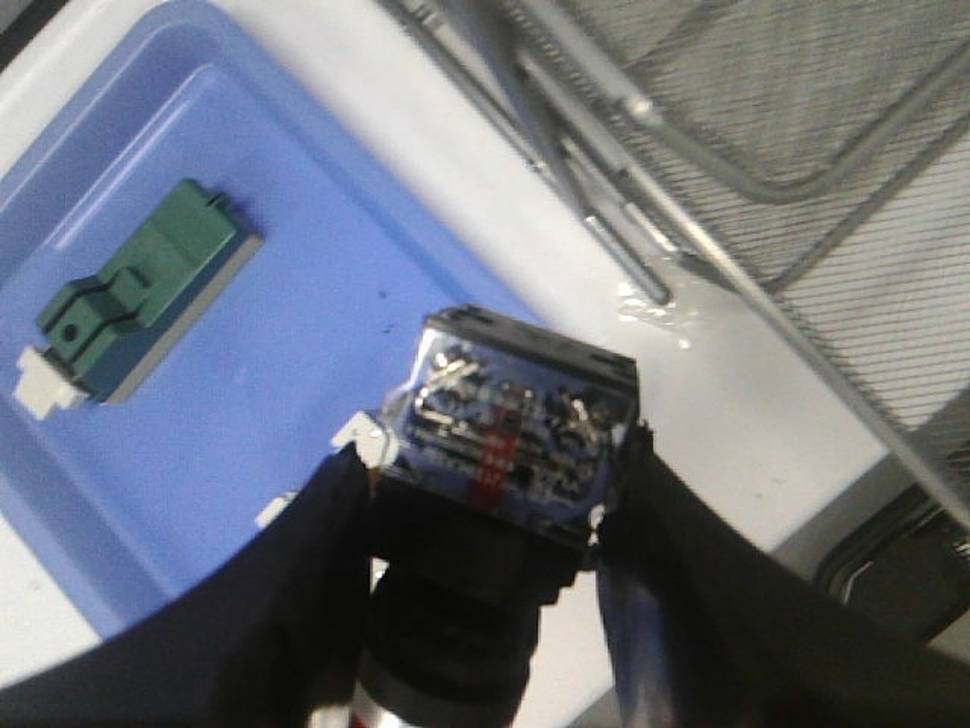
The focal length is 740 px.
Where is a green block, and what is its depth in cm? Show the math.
Position in the image: (112, 322)
Opposite edges: (68, 372), (223, 198)
Apparent size = √((223 - 68)² + (372 - 198)²) = 233 px
Real size ≈ 11.7 cm
Distance from the camera = focal length · real size / apparent size = 740 · 11.7 / 233 = 37.2 cm
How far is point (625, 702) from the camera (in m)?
0.102
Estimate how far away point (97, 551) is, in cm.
39.5
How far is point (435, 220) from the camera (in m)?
0.359
